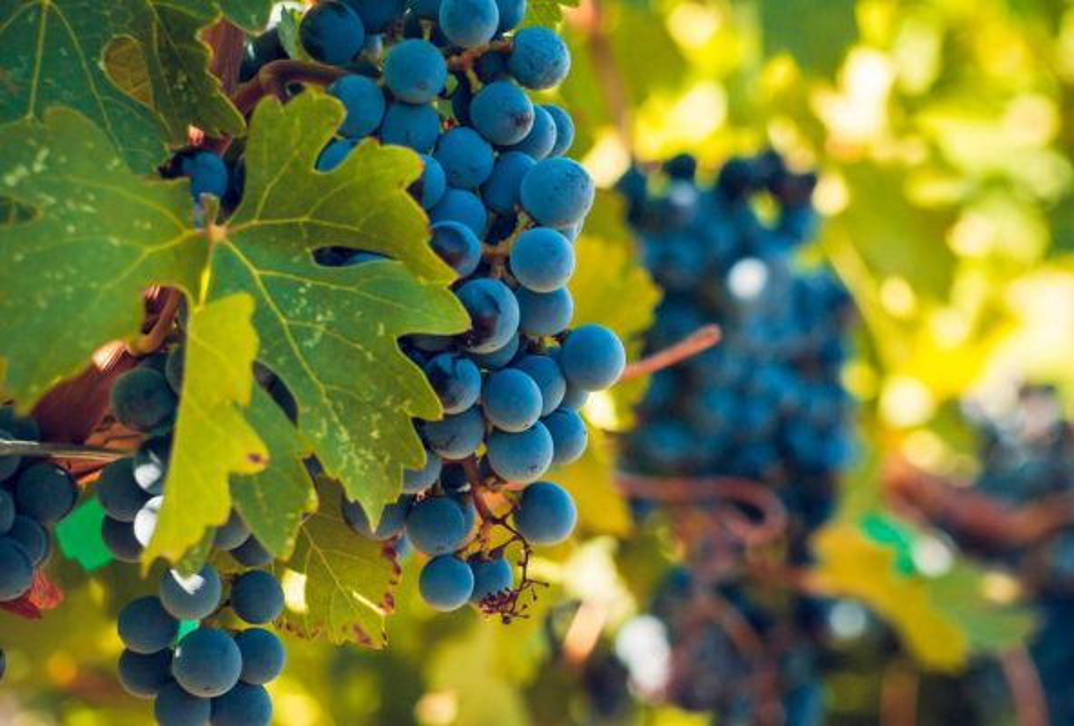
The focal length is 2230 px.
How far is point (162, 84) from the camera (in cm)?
40.4
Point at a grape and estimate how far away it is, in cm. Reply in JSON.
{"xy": [488, 314], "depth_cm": 39.1}
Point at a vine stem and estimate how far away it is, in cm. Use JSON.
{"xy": [675, 353], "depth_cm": 51.5}
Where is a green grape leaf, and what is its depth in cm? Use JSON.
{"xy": [340, 294], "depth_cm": 38.5}
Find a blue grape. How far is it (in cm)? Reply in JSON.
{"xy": [557, 193], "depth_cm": 39.8}
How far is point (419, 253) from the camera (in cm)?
38.5
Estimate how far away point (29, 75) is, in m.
0.395
